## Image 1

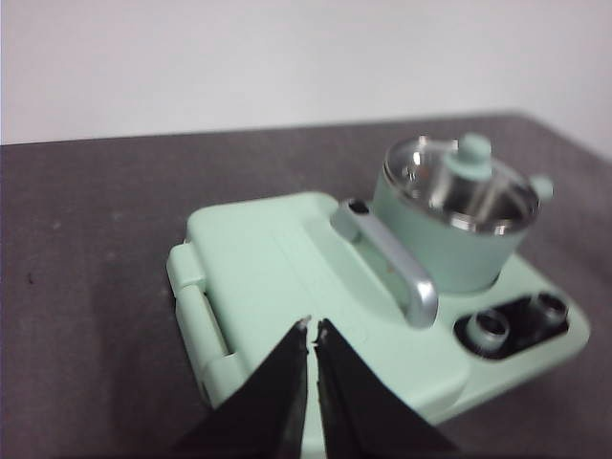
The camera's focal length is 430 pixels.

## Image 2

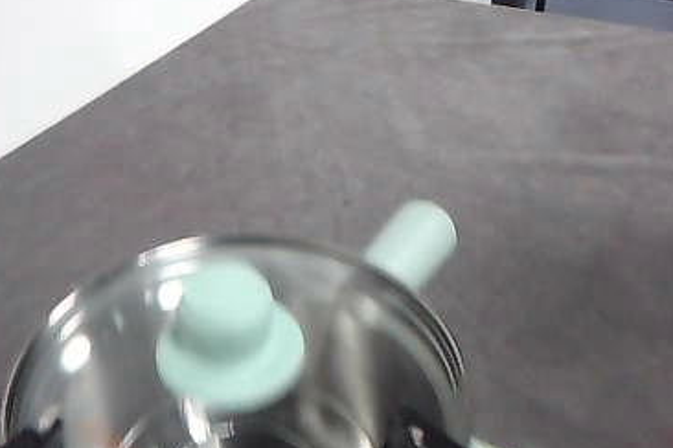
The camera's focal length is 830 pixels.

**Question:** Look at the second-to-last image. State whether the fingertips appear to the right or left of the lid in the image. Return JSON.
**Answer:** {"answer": "left"}

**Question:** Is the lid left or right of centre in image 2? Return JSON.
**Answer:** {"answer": "left"}

